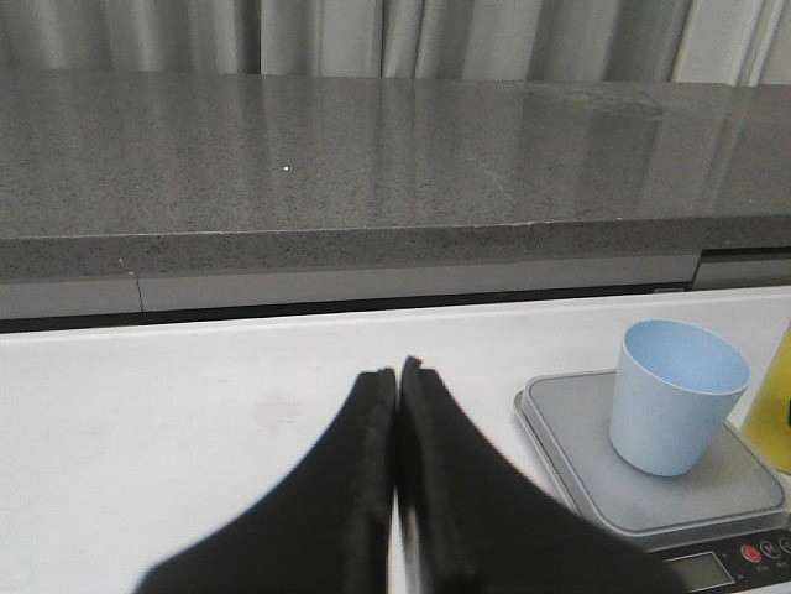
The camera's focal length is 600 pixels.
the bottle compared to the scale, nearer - The scale
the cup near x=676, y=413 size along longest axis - 101 mm
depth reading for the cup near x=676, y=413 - 360 mm
